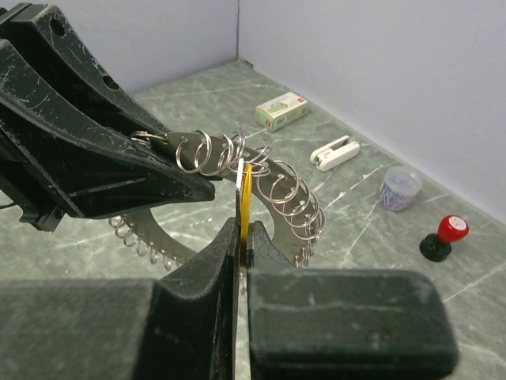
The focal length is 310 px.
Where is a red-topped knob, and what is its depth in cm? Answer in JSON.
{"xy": [454, 229], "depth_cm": 43.0}
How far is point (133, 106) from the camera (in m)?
0.169
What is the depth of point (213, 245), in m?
0.106
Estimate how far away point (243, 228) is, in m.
0.126
